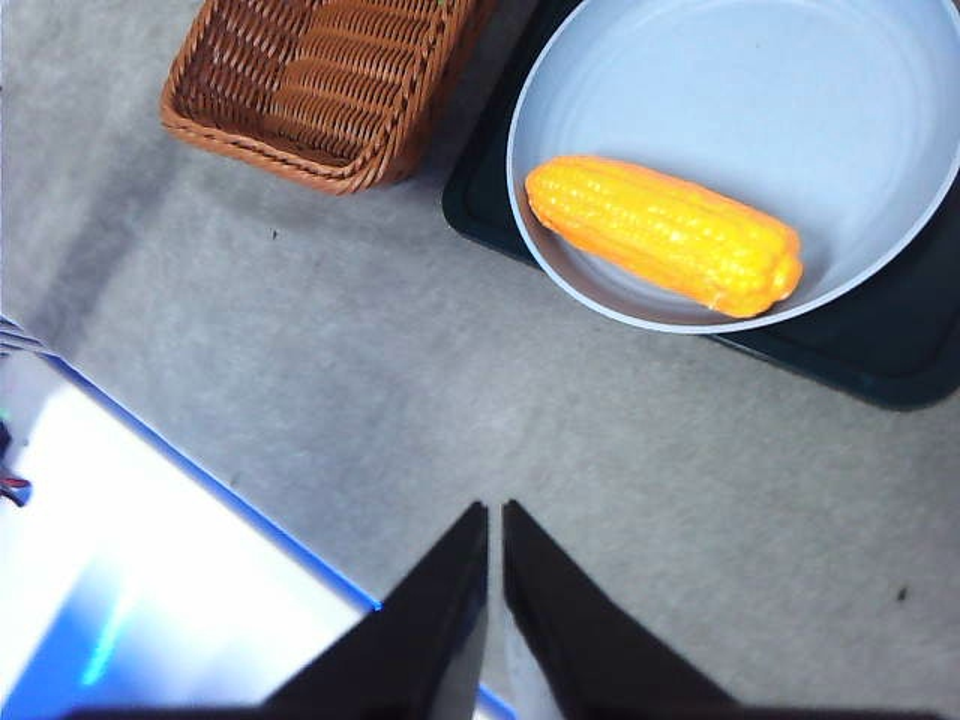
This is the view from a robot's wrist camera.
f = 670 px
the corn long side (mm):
132
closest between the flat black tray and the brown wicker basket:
flat black tray
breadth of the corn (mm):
45
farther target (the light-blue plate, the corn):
light-blue plate
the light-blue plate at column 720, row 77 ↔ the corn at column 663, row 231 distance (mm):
106
